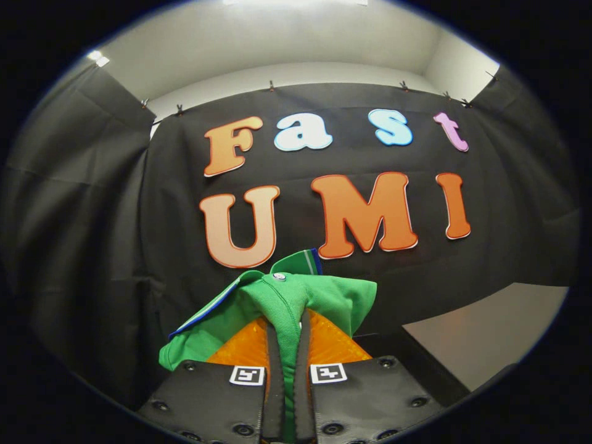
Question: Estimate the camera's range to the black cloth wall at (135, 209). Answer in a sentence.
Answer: The camera sees the black cloth wall at (135, 209) at a depth of 24.7 in.

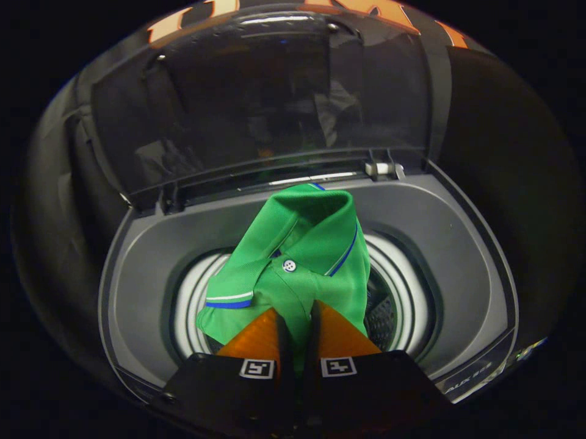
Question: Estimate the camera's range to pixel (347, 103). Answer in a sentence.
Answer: The camera sees pixel (347, 103) at a depth of 7.7 in.

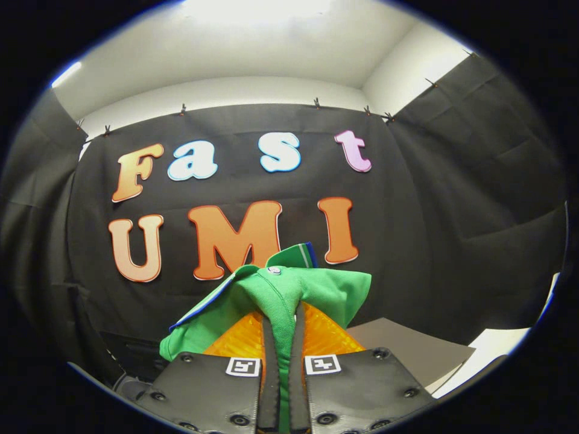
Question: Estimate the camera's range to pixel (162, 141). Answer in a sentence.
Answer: The camera sees pixel (162, 141) at a depth of 31.5 in.

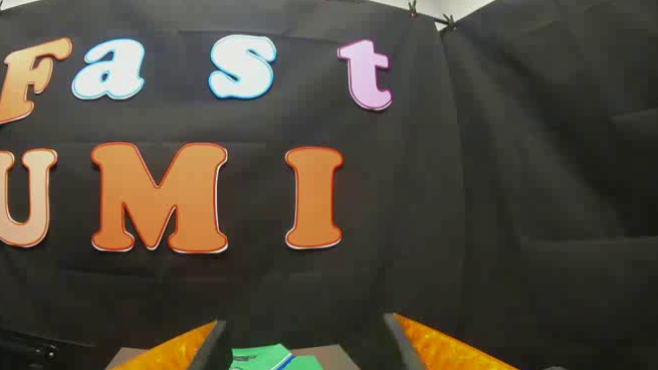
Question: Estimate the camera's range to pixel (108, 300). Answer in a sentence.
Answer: The camera sees pixel (108, 300) at a depth of 27.7 in.

